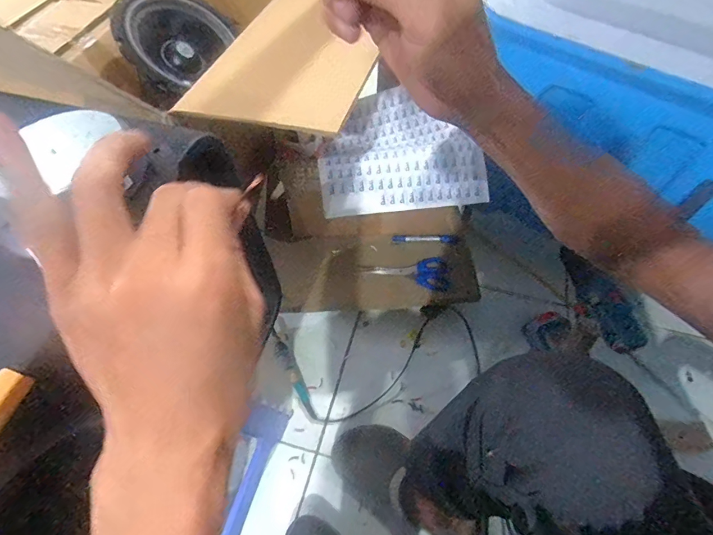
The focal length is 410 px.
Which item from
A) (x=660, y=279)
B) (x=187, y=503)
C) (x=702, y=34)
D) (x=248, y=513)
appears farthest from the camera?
(x=248, y=513)

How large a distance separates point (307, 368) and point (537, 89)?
584 mm

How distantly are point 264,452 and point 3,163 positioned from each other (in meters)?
0.61

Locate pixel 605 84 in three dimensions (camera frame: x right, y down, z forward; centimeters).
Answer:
(31.2, -22.9, 51.7)

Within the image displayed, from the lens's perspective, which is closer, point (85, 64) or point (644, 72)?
point (644, 72)

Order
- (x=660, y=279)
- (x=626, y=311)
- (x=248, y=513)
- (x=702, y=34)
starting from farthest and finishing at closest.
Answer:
(x=248, y=513)
(x=626, y=311)
(x=702, y=34)
(x=660, y=279)

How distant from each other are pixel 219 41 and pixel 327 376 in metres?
0.60

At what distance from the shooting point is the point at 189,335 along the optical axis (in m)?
0.15

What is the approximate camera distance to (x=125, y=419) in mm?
171

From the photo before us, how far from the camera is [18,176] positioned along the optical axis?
0.15 meters

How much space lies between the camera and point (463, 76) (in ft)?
0.76

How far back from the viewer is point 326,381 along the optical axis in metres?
0.75

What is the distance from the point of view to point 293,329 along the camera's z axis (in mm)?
798

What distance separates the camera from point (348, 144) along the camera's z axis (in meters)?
0.72

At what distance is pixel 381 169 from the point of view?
63.1 cm

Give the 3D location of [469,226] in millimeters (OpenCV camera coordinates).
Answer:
(230, -83, 837)

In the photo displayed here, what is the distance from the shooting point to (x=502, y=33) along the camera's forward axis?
535 millimetres

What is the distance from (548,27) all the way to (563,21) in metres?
0.02

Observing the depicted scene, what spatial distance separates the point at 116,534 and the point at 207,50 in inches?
27.22

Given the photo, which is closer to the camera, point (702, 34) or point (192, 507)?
point (192, 507)

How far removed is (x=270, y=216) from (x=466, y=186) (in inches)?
13.55

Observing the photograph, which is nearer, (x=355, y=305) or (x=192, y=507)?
(x=192, y=507)

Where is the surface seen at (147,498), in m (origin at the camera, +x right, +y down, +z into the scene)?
(-0.086, 0.095, 0.170)
